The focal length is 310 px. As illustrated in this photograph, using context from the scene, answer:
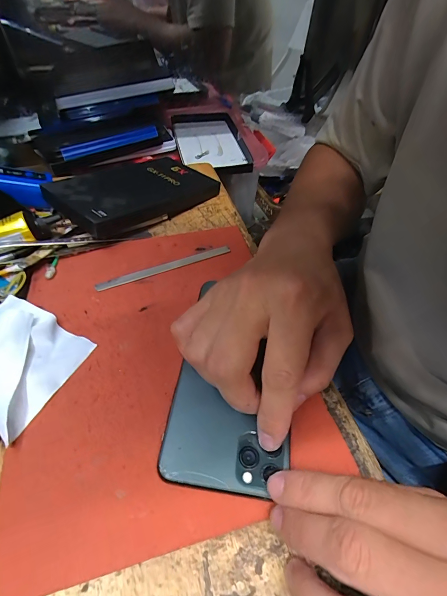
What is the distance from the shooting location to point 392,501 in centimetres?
13.2

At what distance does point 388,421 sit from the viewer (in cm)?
35.1

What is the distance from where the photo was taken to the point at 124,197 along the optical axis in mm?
308

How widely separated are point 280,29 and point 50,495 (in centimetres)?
122.5

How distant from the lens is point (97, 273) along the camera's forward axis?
0.283m

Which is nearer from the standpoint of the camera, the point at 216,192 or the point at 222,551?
the point at 222,551

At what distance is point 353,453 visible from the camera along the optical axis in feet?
0.650

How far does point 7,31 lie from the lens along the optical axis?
536 mm

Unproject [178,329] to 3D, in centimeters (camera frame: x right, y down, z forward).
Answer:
(-2.9, 2.1, 20.2)

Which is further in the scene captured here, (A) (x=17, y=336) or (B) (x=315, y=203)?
(B) (x=315, y=203)

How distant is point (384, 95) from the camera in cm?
26.1

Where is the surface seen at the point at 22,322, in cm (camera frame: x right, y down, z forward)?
(-14.1, 1.7, 21.9)

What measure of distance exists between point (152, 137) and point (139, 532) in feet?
1.500

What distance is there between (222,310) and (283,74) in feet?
3.852

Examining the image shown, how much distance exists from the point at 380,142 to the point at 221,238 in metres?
0.174

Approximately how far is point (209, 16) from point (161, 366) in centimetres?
78.9

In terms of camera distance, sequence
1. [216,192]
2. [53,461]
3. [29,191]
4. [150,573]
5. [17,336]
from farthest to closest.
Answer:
[216,192] > [29,191] > [17,336] > [53,461] > [150,573]

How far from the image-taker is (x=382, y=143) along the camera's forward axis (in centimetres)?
29.3

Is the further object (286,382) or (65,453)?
(65,453)

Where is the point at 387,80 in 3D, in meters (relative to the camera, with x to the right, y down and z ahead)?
(0.133, -0.176, 0.253)

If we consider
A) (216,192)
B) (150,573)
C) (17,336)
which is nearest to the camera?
(150,573)

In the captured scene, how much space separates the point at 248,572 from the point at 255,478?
0.042m

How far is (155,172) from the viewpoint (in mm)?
365
